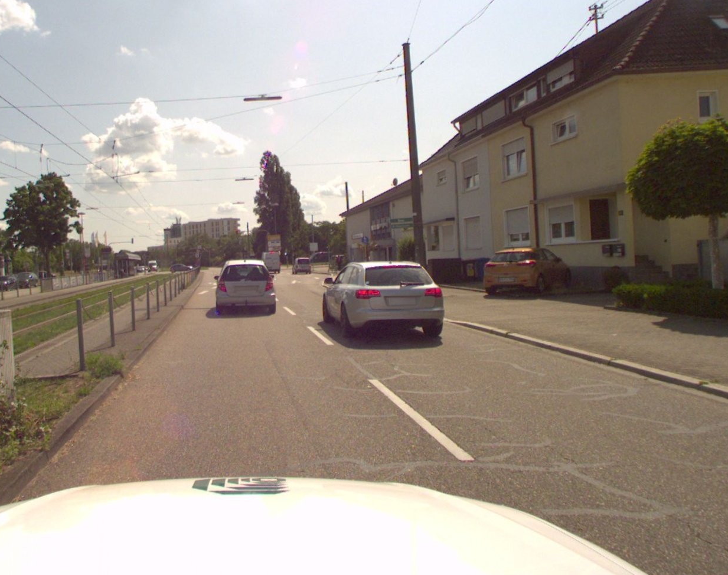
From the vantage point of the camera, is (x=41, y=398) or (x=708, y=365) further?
(x=708, y=365)

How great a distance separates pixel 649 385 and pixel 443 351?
9.93 ft

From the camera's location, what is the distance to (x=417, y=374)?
780 cm

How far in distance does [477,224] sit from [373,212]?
32921mm

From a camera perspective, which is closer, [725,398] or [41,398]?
[41,398]

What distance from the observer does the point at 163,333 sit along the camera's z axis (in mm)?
11423

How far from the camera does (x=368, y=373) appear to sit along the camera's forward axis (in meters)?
7.79

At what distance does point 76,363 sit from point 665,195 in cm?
1196

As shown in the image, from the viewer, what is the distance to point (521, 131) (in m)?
25.6

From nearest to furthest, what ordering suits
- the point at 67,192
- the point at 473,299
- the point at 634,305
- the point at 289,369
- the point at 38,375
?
1. the point at 38,375
2. the point at 289,369
3. the point at 634,305
4. the point at 473,299
5. the point at 67,192

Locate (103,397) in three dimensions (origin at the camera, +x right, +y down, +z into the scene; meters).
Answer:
(-2.86, 1.21, 5.86)

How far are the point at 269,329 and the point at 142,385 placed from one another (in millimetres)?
6071

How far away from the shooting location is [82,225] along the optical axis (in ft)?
218

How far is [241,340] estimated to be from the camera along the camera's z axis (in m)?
10.5

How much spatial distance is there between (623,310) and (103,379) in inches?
484

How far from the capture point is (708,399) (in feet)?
22.7

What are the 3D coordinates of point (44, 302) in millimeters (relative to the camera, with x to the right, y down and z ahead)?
(-14758, 749, 23954)

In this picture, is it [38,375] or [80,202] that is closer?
[38,375]

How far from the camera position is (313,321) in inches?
569

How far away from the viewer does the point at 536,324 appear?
42.2 ft

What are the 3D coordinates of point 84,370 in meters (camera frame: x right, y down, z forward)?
(-3.50, 1.04, 6.62)

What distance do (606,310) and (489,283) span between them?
5084 mm

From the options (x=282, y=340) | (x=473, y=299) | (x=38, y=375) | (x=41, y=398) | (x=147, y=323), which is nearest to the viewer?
(x=41, y=398)
